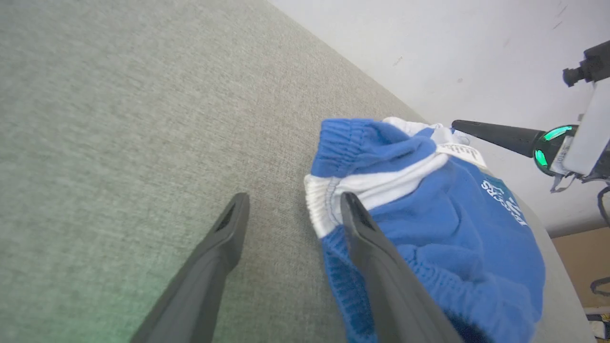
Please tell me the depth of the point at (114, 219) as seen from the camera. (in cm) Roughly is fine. 8
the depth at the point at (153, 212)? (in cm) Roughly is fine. 9
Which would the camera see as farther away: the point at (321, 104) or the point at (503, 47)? point at (503, 47)
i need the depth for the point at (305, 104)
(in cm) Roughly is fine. 17
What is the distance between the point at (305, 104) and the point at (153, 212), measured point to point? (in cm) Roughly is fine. 12
